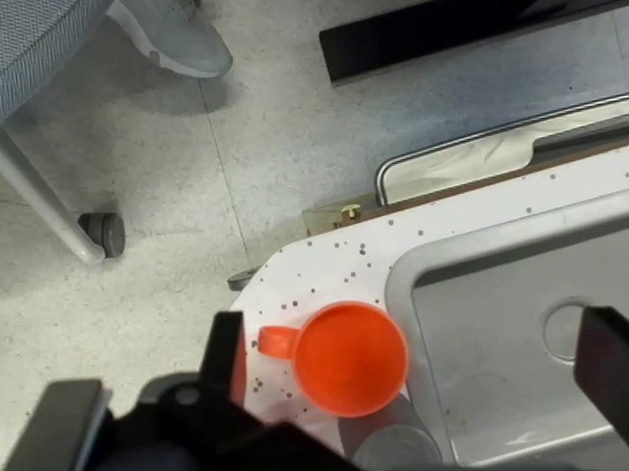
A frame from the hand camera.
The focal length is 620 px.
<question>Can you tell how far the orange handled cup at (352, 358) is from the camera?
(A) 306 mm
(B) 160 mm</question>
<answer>A</answer>
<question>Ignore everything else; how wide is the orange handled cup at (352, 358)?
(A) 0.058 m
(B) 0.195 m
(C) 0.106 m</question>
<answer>A</answer>
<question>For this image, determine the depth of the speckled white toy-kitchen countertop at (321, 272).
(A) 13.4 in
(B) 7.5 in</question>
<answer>A</answer>
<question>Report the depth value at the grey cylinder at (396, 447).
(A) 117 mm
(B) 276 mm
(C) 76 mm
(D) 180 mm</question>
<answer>B</answer>
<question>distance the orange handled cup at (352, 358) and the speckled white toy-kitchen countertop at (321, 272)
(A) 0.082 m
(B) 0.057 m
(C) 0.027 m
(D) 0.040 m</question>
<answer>B</answer>
